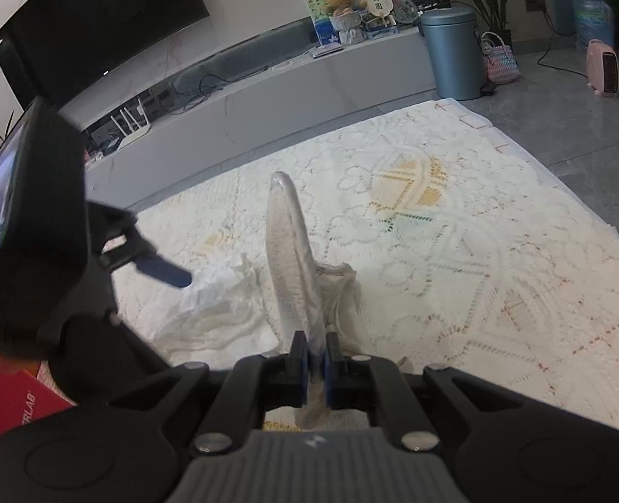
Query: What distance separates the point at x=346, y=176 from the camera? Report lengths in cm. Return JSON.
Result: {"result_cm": 37.0}
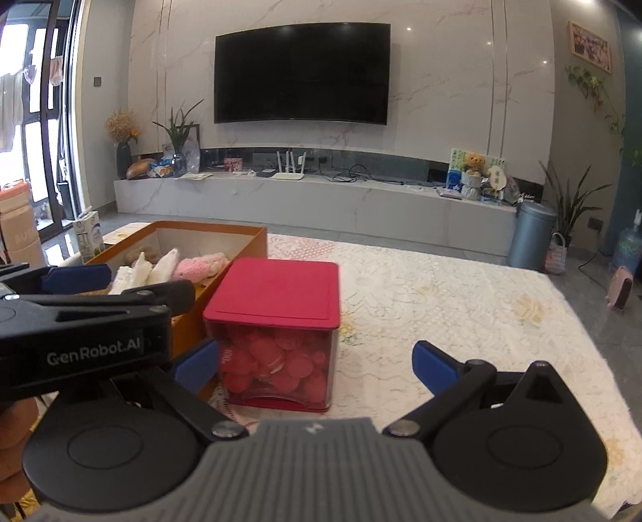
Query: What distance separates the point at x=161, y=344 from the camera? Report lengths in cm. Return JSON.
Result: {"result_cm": 9.8}
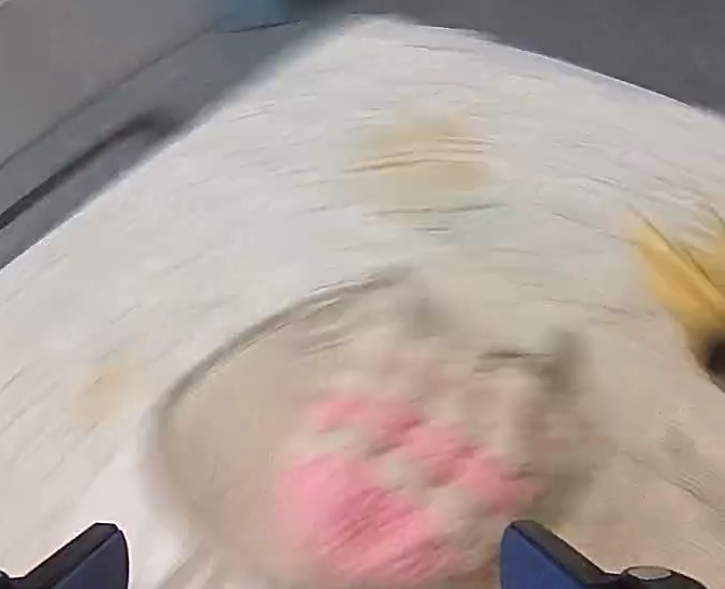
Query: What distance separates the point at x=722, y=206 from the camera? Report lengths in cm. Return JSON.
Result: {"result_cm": 37.0}
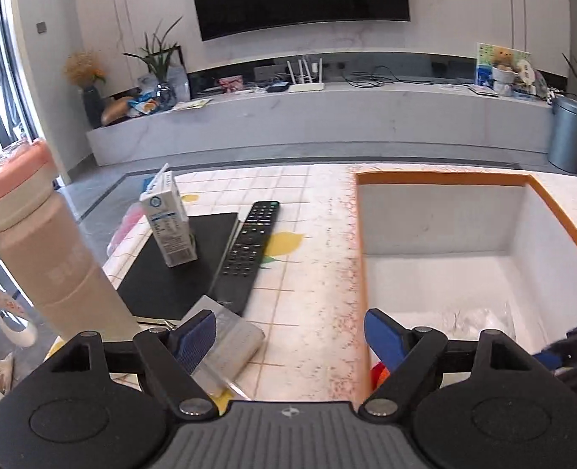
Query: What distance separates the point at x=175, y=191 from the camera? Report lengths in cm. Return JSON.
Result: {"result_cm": 39.1}
